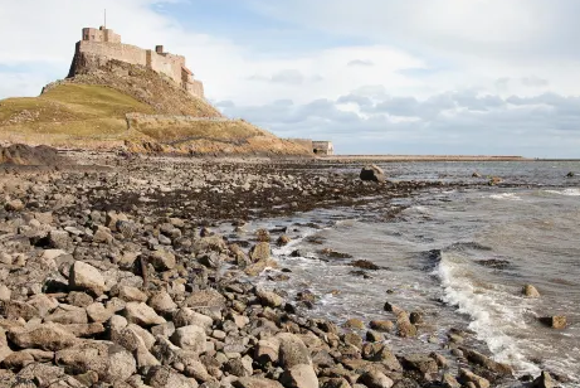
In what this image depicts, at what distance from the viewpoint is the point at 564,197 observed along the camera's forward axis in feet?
147

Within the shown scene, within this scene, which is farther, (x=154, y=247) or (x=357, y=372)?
(x=154, y=247)

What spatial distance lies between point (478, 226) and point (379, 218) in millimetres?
5226

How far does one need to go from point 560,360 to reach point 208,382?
6.73 metres

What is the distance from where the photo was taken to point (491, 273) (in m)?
16.3

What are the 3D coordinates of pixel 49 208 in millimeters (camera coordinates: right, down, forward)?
(-10320, 629, 22177)

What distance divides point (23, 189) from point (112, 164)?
28544 millimetres

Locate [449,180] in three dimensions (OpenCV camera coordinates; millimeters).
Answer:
(21030, -1719, 67435)

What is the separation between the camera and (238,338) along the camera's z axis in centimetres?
895

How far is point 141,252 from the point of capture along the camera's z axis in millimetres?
14843

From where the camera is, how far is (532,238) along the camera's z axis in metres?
22.9

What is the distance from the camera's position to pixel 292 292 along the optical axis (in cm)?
1349

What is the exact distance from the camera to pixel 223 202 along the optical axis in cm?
3080

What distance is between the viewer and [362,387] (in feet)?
25.2

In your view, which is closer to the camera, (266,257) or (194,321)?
(194,321)

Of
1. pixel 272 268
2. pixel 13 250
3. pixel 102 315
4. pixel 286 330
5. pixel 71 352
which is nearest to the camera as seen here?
pixel 71 352

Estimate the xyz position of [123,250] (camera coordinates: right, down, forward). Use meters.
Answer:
(-4.85, 1.64, 15.05)

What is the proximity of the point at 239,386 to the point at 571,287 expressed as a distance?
38.1 ft

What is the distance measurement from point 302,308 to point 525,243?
13557 mm

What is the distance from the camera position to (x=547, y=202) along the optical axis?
132 ft

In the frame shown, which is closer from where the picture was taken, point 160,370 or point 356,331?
point 160,370

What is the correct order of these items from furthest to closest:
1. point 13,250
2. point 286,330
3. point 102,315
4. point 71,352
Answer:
point 13,250, point 286,330, point 102,315, point 71,352

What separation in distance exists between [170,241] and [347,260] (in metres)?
6.21
